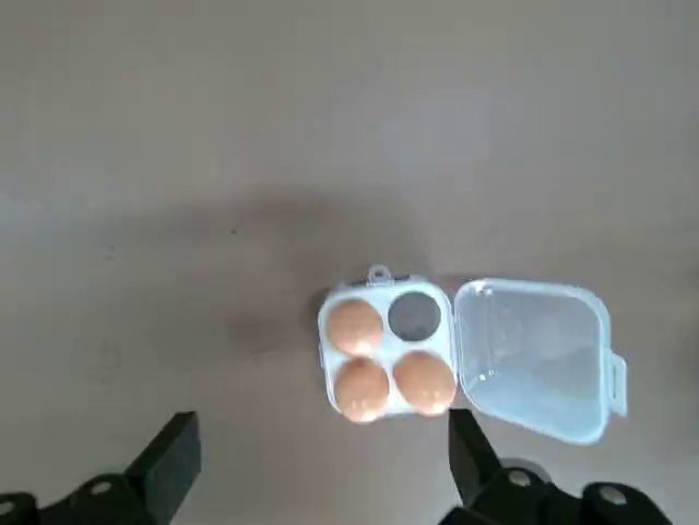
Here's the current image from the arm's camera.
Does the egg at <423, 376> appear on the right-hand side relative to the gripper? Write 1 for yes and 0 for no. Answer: 1
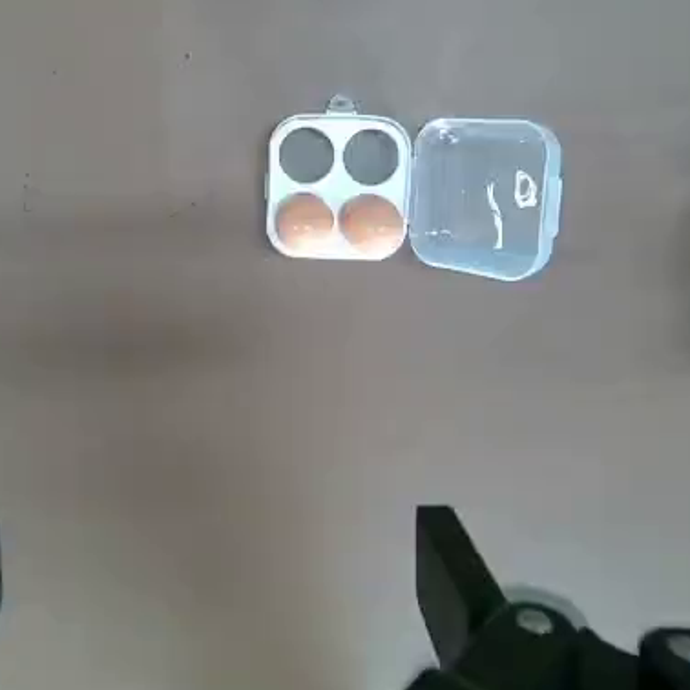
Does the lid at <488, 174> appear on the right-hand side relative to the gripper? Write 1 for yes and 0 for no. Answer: 1
